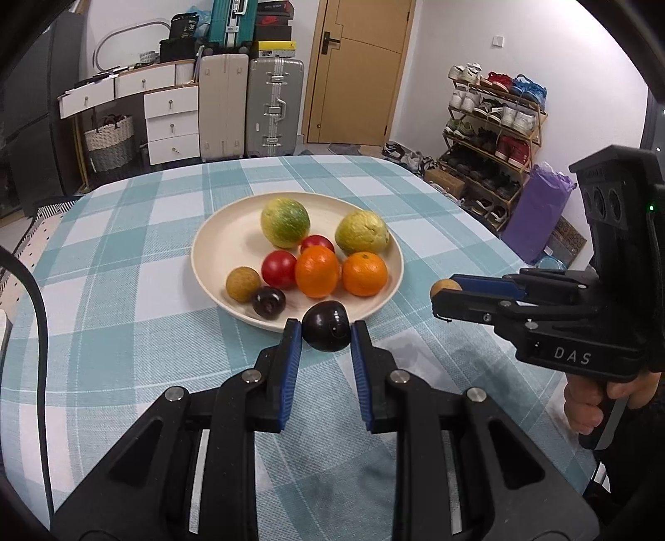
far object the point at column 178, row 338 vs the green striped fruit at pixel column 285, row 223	green striped fruit at pixel column 285, row 223
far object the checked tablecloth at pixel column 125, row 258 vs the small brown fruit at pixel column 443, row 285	checked tablecloth
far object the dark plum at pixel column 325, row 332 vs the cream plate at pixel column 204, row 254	cream plate
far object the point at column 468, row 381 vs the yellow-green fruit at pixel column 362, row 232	yellow-green fruit at pixel column 362, row 232
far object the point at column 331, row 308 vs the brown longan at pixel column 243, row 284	brown longan at pixel column 243, row 284
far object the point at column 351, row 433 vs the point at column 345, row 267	point at column 345, row 267
